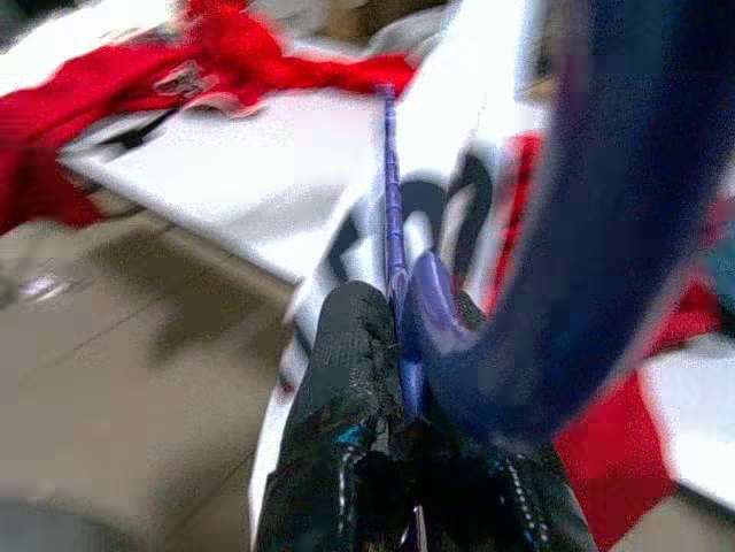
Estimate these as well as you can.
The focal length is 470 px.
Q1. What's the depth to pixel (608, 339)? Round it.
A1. Pixel (608, 339) sits about 5 centimeters away.

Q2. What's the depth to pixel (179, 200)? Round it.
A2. I'd say 47 centimeters.

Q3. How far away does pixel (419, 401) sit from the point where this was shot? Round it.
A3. Looks like 6 centimeters.

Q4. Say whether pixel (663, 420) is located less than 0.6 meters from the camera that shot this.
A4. yep

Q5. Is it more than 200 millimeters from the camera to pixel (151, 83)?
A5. yep

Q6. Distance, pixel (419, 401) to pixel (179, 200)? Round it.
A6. It comes to 46 centimeters.

